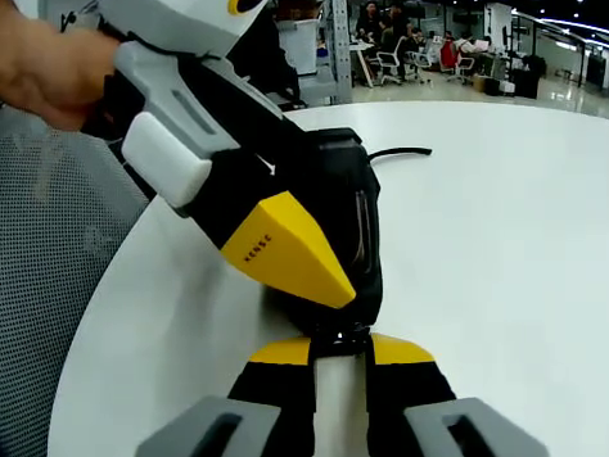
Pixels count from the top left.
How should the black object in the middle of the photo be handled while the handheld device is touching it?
Grip it gently and avoid pulling until the other device has let go, so that nothing gets yanked or knocked.
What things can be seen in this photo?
A hand with a white, black and yellow device, a black object, gripper fingers, a white table, a grey mesh surface, and people and chairs in the background.
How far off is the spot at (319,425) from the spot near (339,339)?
4 centimeters
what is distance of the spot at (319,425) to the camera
10 centimeters
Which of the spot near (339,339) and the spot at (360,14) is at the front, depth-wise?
the spot near (339,339)
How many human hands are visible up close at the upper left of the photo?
One hand
